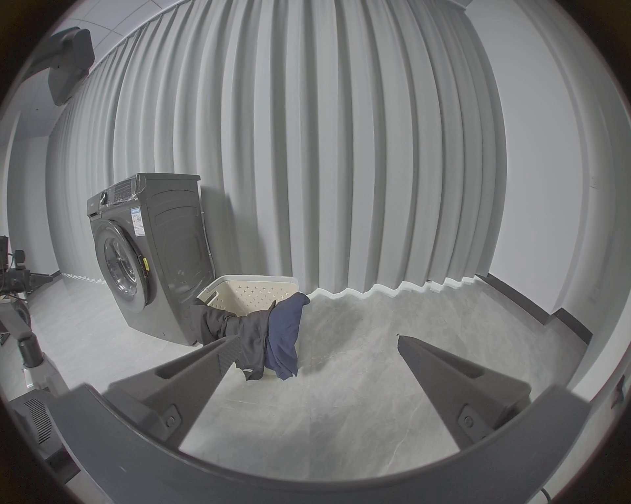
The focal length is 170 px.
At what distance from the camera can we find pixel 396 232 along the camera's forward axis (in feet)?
3.47

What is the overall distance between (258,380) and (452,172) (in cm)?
161.5

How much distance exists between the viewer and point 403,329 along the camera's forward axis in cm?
82.8

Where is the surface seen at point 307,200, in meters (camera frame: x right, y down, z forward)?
(-0.047, -0.296, 0.971)

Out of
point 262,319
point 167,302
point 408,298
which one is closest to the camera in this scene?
point 262,319

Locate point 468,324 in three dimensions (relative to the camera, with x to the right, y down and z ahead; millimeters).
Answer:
(919, 436, 771)

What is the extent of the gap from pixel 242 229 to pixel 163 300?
1.979 feet

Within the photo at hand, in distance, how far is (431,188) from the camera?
3.111 ft

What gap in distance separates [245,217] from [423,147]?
4.021 feet

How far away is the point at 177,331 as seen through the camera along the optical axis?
643mm

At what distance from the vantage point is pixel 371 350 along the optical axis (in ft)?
2.36

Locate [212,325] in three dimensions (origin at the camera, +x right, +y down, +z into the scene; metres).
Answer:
(-0.332, 0.238, 0.473)

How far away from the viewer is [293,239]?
1.09 meters

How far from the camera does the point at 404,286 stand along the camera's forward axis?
3.979ft

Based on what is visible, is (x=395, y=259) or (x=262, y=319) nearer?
(x=262, y=319)

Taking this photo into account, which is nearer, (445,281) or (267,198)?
(267,198)

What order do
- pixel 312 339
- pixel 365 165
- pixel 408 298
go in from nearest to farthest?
pixel 312 339 < pixel 365 165 < pixel 408 298

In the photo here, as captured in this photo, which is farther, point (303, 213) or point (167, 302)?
point (303, 213)

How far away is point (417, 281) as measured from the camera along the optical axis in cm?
117.2

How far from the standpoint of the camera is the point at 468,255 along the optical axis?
1.11 m

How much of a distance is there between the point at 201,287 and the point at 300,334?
600mm

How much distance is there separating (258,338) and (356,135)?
112.0 cm

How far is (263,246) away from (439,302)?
4.197 feet
